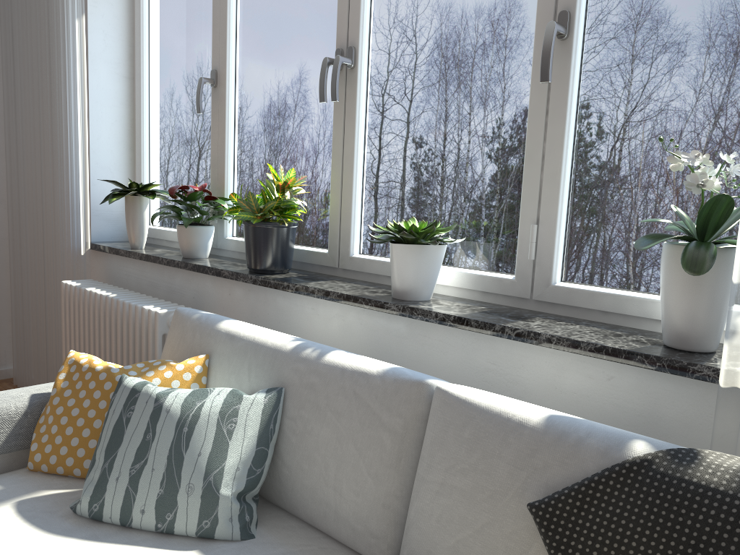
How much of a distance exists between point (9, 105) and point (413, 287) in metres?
2.89

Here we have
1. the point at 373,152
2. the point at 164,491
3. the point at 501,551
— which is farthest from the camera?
the point at 373,152

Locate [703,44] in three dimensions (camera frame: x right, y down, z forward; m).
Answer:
(0.76, -0.55, 1.45)

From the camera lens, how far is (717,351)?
136cm

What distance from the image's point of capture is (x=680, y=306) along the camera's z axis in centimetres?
133

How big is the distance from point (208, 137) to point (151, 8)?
31.4 inches

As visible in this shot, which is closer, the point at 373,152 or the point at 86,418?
the point at 86,418

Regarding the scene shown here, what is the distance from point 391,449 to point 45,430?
0.99 meters

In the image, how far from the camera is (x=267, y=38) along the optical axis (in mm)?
2498

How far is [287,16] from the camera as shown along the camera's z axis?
7.90ft

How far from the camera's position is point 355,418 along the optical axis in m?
1.42

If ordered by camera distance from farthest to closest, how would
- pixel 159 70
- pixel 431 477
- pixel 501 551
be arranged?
pixel 159 70, pixel 431 477, pixel 501 551

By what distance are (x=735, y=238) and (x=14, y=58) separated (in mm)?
3546

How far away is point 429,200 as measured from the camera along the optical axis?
2.02 metres

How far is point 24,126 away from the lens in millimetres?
3379

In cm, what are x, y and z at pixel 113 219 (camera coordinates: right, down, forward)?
(-128, -35, 320)

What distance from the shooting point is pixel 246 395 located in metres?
1.54

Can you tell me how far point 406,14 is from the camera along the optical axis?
6.64 feet

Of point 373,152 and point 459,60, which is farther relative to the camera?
point 373,152

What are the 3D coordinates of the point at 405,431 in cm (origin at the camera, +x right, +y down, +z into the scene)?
(8, 30, 136)

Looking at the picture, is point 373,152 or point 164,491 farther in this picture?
point 373,152

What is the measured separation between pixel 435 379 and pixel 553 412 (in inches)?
11.2

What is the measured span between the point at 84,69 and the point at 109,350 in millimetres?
1303
